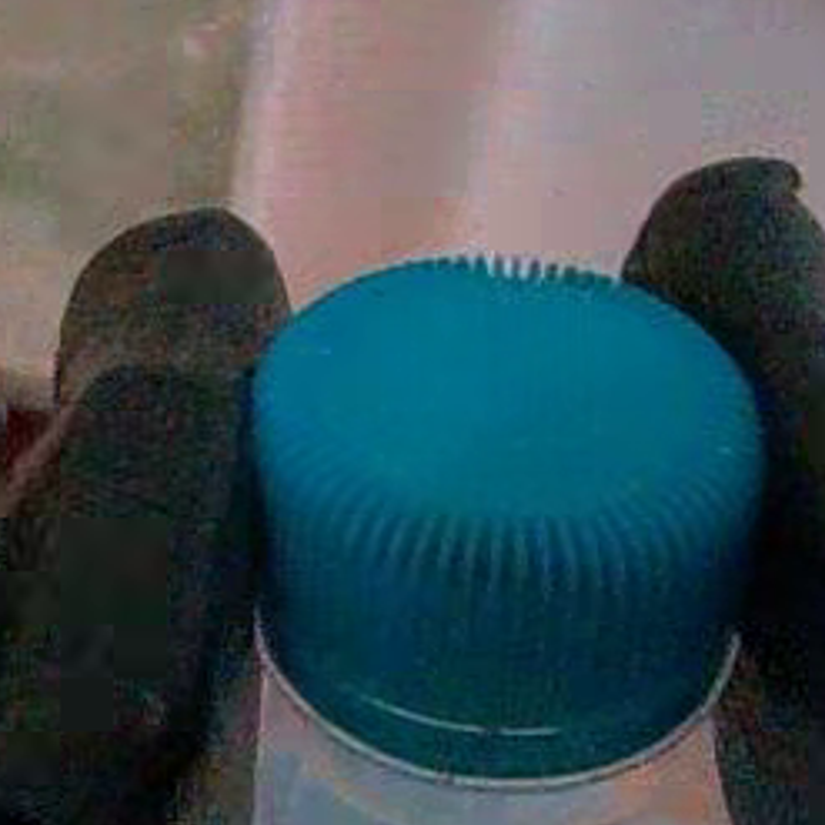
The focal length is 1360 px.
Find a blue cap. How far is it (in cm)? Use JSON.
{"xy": [502, 449], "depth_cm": 7.2}
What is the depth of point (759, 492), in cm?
7.5
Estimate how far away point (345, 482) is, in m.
0.071
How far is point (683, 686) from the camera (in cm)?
7.4
